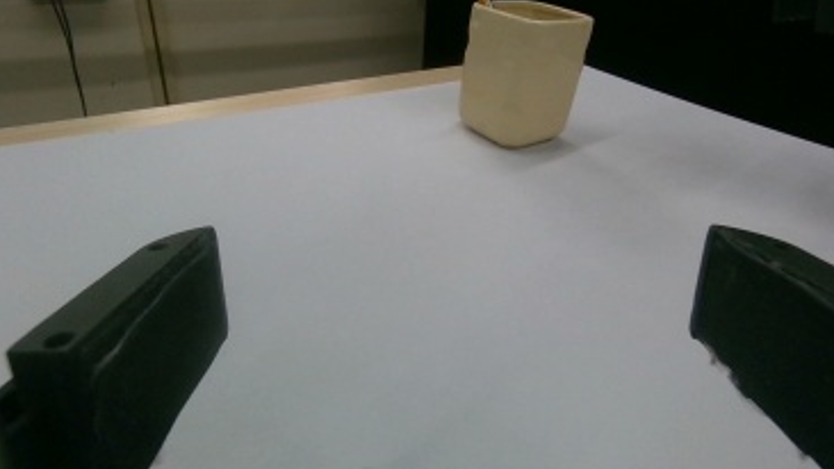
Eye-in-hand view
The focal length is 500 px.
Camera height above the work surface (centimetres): 17.8
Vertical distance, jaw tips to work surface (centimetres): 11.3
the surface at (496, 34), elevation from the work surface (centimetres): 9.5
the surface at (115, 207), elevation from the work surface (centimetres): 0.0
